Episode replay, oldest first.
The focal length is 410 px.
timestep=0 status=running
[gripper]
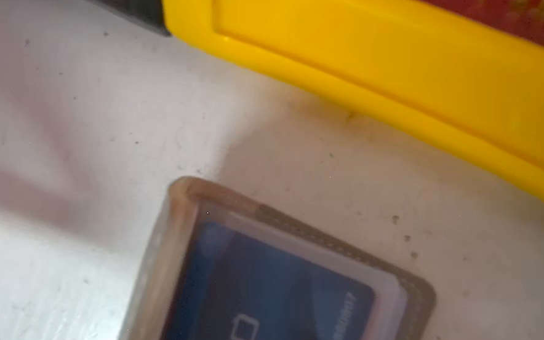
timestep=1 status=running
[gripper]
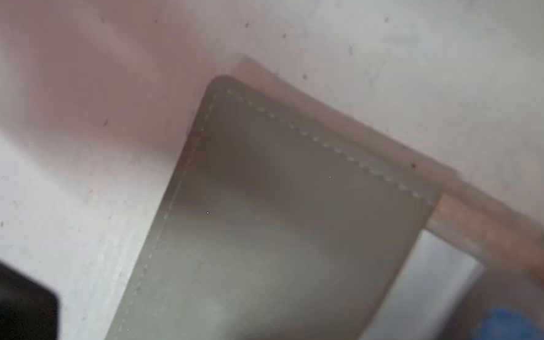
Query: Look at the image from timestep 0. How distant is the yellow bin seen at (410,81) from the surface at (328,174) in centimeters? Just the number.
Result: 4.6
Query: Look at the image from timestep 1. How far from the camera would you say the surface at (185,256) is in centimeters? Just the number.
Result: 11.4
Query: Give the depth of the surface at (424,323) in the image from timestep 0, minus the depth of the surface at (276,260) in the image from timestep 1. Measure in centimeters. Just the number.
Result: 2.5
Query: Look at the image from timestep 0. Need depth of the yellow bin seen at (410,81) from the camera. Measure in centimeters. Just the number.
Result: 9.5
